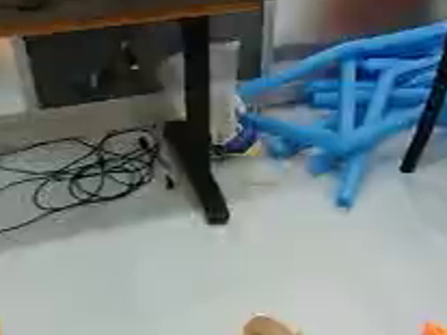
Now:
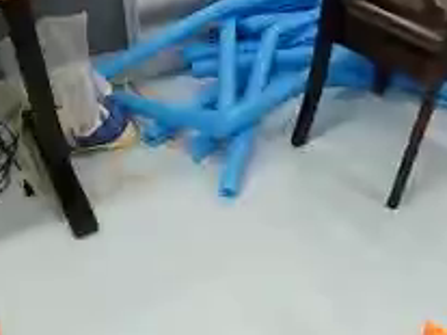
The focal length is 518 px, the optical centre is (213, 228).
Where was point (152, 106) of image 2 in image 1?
[279, 126]
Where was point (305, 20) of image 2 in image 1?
[417, 67]
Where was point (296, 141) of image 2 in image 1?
[405, 168]
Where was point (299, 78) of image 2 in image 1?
[412, 113]
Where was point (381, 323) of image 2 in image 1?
out of view
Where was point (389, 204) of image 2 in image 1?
out of view
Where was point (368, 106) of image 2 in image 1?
out of view
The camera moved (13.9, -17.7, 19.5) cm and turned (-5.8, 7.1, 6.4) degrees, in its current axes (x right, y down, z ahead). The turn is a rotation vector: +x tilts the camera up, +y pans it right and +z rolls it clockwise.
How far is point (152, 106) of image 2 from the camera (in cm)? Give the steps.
Match in image 1: (279, 126)
Lens distortion: small
Without the rotation = (279, 126) rotated by (5.8, -7.1, -6.4) degrees = (200, 68)
Shift in x = 200 - 152 = 48 px
Pixels from centre = 200 - 213 = -13 px
Depth = (focal length · move right - pixels from centre · move ahead) / shift = (518 · 13.9 - (-13) · 19.5) / 48 = (7200.2 - (-253.5)) / 48 = 7453.7 / 48 = 155.3 cm
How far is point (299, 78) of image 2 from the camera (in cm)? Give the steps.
Match in image 1: (412, 113)
Lens distortion: small
Without the rotation = (412, 113) rotated by (5.8, -7.1, -6.4) degrees = (329, 44)
Shift in y = 44 - 78 = -34 px
Pixels from centre = 44 - 228 = -184 px
Depth = (focal length · move down - pixels from centre · move ahead) / shift = (518 · (-17.7) - (-184) · 19.5) / (-34) = (-9168.6 - (-3588)) / (-34) = -5580.6 / (-34) = 164.1 cm
